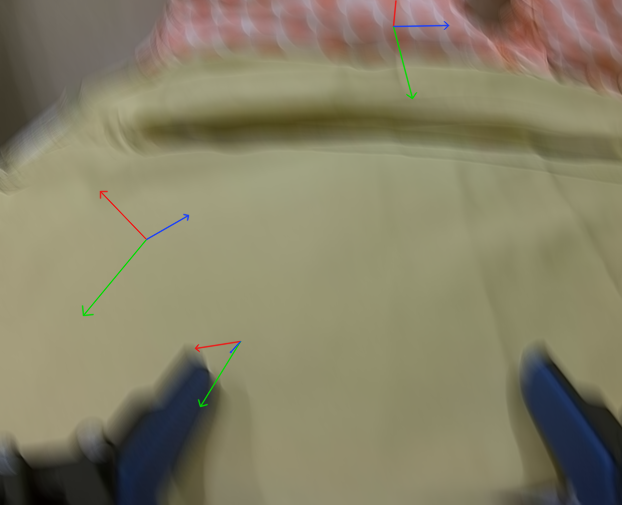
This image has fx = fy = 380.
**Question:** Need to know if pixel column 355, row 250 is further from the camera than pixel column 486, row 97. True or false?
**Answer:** False.

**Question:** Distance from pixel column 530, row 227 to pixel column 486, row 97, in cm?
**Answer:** 17.9 cm.

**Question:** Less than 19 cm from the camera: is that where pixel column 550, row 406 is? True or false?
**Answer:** True.

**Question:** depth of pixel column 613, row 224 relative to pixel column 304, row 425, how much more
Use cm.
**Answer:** 4.2 cm.

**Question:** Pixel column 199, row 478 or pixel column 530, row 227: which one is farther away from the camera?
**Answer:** Pixel column 530, row 227.

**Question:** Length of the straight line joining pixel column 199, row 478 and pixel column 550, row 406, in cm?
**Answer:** 10.2 cm.

